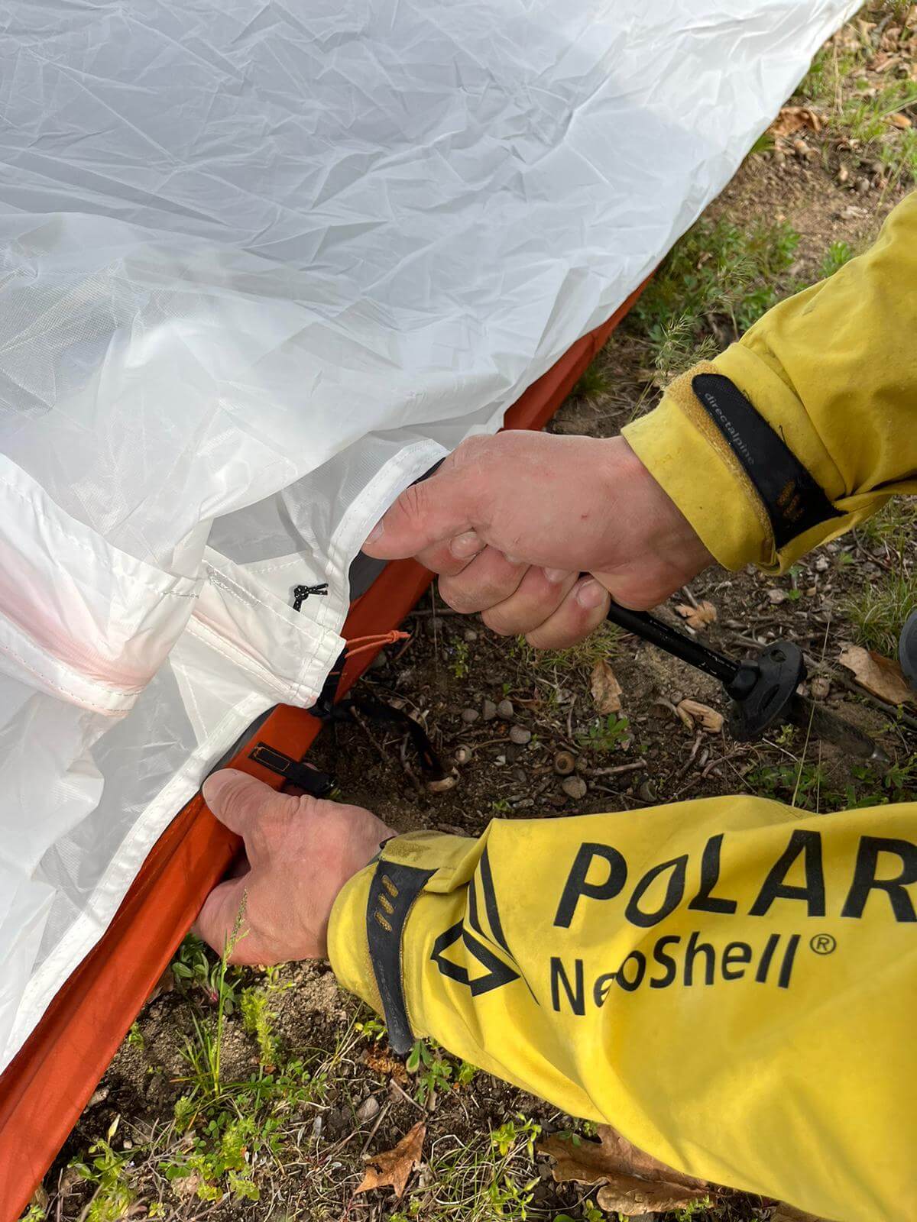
Do you know how wide the trekking pole is?
a) 3.2 centimeters b) 4.6 centimeters
b
Is the trekking pole nearer the camera than the black velcro cuff strap at 388,941, or is it the reverse?
a) the trekking pole b) the black velcro cuff strap
b
